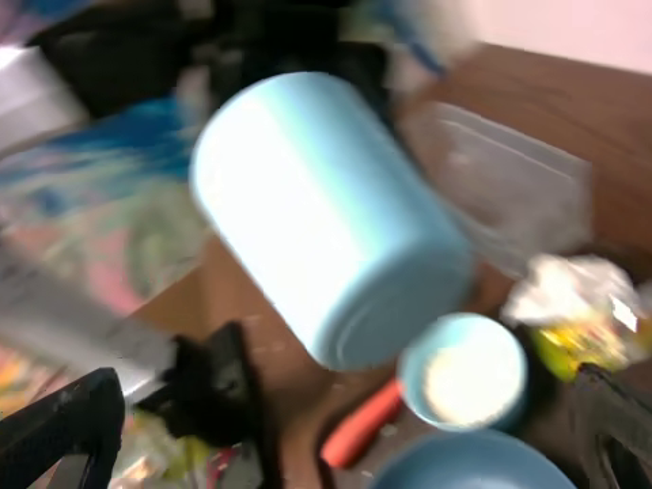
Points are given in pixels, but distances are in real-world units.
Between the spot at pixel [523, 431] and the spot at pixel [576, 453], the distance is 35.5 centimeters.
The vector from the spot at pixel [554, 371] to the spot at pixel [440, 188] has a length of 36.3 centimeters.
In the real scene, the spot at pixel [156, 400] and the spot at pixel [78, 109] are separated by 31.3 centimeters, point to point.
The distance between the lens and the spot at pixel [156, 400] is 46.2 centimeters.
